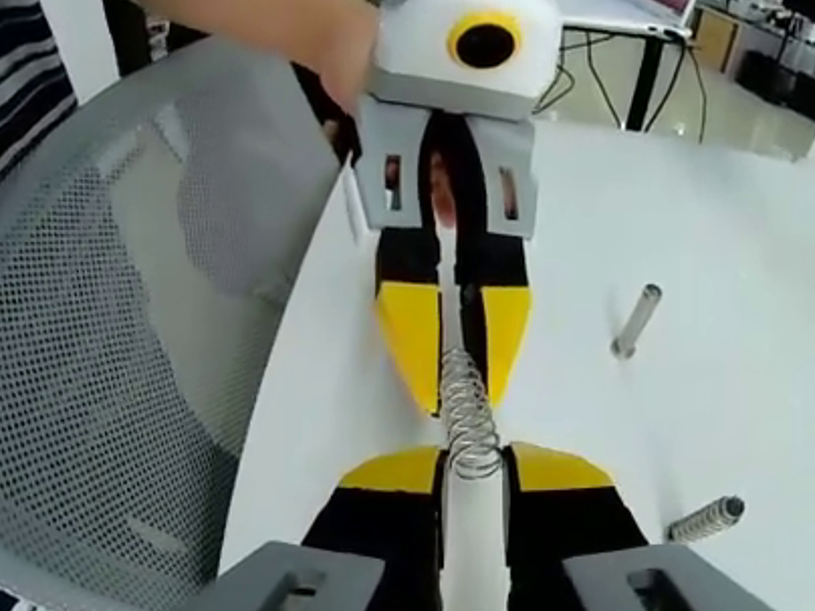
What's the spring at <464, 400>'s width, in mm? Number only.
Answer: 16
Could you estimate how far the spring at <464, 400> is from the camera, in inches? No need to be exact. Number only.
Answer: 5
